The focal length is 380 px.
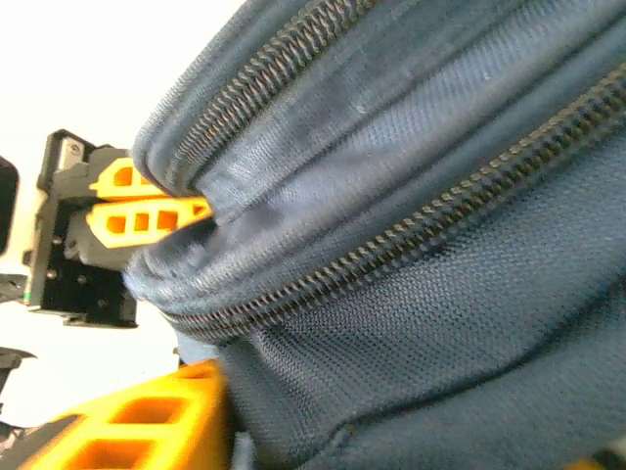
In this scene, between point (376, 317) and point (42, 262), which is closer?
point (376, 317)

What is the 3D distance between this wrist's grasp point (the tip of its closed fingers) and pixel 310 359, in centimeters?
3.2

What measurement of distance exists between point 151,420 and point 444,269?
0.062 meters

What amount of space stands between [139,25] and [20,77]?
19.0cm

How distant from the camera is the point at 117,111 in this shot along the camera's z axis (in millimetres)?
618

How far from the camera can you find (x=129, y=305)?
7.87 inches

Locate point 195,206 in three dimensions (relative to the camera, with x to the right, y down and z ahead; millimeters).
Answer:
(-50, -12, 159)

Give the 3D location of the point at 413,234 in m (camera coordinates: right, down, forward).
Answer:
(0.016, 0.000, 0.060)

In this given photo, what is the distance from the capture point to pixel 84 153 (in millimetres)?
198

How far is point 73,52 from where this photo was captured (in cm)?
57.4

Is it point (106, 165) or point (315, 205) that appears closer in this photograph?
point (315, 205)

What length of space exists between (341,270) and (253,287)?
16 mm

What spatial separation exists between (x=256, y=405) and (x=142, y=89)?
673mm

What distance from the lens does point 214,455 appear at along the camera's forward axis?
69 mm

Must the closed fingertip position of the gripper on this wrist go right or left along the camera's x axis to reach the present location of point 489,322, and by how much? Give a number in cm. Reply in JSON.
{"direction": "right", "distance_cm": 2.6}

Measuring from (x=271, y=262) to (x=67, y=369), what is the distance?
480 millimetres

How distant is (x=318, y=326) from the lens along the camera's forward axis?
0.218 feet

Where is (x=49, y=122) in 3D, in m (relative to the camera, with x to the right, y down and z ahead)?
(-0.413, -0.173, 0.588)

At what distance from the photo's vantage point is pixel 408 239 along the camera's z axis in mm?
60

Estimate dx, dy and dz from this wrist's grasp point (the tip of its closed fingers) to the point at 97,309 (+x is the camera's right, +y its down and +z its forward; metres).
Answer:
(-0.106, 0.001, 0.090)

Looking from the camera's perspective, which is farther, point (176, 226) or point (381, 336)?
point (176, 226)

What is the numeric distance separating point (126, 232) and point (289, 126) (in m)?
0.120

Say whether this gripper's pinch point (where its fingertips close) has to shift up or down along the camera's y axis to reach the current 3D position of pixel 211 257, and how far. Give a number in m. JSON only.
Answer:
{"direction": "up", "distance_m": 0.031}

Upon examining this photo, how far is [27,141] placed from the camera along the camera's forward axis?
0.585m

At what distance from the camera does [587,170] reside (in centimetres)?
5.8
